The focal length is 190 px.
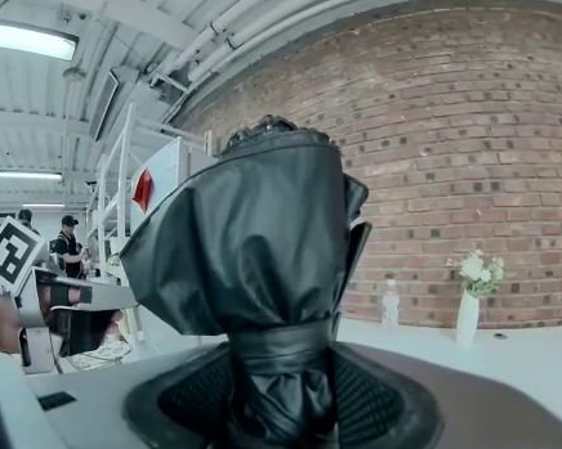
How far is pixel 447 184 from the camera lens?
2.117ft

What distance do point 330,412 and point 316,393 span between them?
0.058ft

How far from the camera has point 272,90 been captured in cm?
117.0

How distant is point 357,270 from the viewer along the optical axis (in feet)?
2.75

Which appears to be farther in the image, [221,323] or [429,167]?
[429,167]

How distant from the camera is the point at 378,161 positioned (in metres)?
0.81

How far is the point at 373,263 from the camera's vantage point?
2.633 feet

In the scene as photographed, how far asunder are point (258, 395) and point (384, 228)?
844 mm

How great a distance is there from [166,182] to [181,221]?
2.187 feet

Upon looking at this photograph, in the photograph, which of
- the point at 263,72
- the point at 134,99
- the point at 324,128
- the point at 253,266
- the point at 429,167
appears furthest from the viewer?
the point at 134,99

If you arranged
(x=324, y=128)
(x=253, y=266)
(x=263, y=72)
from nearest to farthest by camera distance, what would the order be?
(x=253, y=266) < (x=324, y=128) < (x=263, y=72)

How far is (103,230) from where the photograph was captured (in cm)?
137.3

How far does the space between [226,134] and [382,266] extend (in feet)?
4.47

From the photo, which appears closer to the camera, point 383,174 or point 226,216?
point 226,216

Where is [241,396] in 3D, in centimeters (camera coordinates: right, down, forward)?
(-2.3, 9.8, 8.6)

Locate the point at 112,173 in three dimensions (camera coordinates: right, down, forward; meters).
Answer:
(-1.465, -0.482, 1.393)

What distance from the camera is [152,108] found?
1643mm

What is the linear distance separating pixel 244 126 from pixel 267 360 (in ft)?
4.74

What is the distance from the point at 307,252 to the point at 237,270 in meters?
0.03

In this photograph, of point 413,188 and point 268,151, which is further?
point 413,188

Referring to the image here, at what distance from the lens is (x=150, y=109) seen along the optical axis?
1.65m

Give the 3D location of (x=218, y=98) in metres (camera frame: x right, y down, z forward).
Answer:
(-0.531, -1.089, 1.501)

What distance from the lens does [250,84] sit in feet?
4.24
